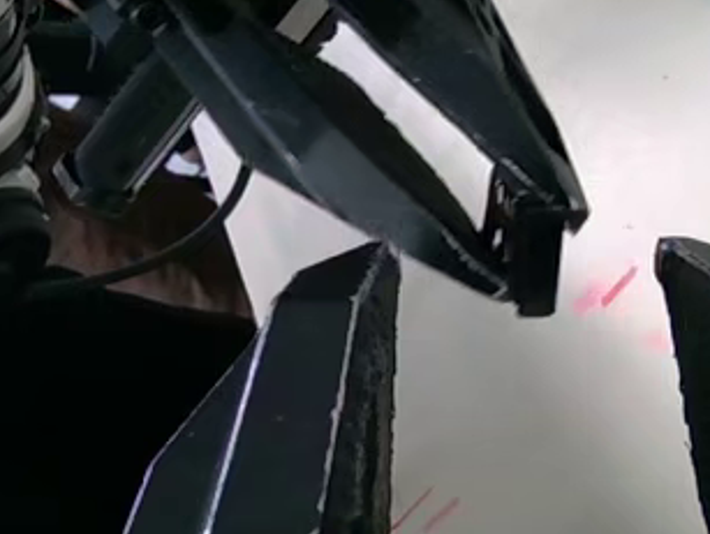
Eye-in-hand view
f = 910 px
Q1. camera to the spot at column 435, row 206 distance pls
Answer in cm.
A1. 10.7 centimetres.

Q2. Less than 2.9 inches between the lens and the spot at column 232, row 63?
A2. No.

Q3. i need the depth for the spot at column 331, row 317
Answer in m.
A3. 0.076 metres.

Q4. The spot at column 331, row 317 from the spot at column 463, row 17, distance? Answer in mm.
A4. 54 millimetres.

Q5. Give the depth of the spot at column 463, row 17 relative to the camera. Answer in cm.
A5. 11.3 centimetres.

